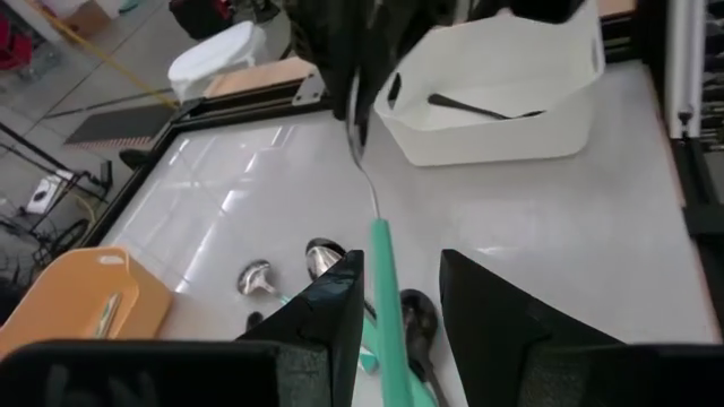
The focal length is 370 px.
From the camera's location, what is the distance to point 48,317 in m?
0.41

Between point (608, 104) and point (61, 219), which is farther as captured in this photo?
point (61, 219)

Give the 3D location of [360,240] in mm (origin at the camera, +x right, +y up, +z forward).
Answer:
(-5, -35, 379)

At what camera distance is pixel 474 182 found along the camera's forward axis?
1.206 feet

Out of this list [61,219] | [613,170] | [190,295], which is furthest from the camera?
[61,219]

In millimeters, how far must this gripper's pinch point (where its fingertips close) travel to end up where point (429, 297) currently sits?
212

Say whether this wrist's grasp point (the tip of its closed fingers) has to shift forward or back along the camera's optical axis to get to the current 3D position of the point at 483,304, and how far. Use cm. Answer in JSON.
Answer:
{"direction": "back", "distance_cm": 3.5}

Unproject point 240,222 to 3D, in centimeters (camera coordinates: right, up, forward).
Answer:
(-16.1, -2.0, 47.3)

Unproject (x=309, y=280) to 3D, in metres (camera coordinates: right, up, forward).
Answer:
(-0.057, -0.075, 0.373)

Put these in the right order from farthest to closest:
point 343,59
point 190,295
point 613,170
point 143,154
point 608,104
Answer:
point 143,154
point 190,295
point 608,104
point 613,170
point 343,59

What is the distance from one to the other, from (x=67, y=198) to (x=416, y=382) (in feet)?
10.25

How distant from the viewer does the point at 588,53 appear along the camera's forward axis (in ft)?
1.13

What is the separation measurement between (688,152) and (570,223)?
0.12 meters

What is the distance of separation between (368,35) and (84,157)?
3537 millimetres

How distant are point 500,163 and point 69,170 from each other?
316.2cm

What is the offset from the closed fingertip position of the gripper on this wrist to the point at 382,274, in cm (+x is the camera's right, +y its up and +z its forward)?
(-0.2, -1.1, 5.2)

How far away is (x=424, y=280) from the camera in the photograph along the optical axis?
1.059 feet

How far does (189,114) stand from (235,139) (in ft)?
0.52

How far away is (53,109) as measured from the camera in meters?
3.87

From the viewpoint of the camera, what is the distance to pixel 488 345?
74 millimetres

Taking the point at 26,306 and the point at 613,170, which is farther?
the point at 26,306

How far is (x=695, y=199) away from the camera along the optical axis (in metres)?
0.28

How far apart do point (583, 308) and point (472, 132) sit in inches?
6.74

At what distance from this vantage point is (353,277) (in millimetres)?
85

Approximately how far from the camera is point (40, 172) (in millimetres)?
2709

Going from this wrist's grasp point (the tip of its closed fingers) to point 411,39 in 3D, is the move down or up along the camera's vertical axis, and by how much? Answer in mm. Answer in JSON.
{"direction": "up", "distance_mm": 105}

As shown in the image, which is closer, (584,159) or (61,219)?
(584,159)
